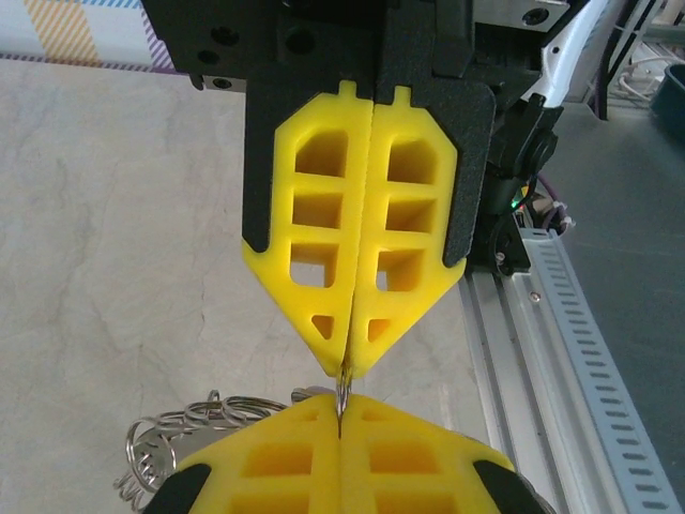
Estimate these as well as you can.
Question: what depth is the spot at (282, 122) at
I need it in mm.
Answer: 84 millimeters

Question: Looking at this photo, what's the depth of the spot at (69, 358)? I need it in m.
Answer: 0.334 meters

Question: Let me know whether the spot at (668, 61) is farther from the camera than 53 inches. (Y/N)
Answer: N

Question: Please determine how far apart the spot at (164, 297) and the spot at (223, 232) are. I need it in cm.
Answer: 9.3 centimeters

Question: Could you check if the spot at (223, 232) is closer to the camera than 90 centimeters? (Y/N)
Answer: Y

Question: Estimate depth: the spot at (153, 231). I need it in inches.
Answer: 17.0 inches

